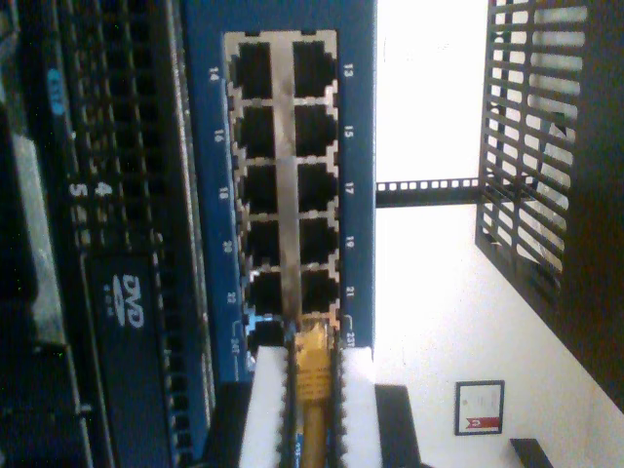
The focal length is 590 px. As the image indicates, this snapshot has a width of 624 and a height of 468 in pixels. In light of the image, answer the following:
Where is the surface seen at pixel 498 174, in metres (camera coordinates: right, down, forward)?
(0.161, -0.051, 0.534)

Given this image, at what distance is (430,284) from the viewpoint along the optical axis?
3.321 meters

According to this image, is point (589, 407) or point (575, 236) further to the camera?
point (589, 407)

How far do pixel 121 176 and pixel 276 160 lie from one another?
36 millimetres

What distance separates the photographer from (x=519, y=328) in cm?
344.0

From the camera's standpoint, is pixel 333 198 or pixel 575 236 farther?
pixel 575 236

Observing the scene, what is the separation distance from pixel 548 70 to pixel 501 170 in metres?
0.127

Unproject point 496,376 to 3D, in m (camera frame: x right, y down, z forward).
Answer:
(1.054, 0.864, 3.546)

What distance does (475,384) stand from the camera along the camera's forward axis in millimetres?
3666

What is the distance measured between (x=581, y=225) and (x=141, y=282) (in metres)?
0.308

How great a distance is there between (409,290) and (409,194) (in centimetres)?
246.8

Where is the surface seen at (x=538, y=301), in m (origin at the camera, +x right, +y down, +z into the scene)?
(0.165, 0.053, 0.449)

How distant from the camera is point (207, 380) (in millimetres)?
158

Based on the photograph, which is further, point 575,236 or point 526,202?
point 526,202

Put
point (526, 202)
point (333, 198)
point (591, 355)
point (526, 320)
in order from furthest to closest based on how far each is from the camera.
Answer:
point (526, 320), point (526, 202), point (591, 355), point (333, 198)

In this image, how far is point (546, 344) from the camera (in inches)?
137.07

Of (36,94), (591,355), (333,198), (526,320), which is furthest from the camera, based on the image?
(526,320)

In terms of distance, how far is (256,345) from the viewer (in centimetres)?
16.3

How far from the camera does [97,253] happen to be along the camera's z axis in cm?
14.1

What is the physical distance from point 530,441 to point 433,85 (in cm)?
262.0

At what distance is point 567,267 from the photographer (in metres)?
0.396

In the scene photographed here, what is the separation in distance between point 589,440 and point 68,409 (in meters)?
4.237

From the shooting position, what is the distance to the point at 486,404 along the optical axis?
370.4 centimetres
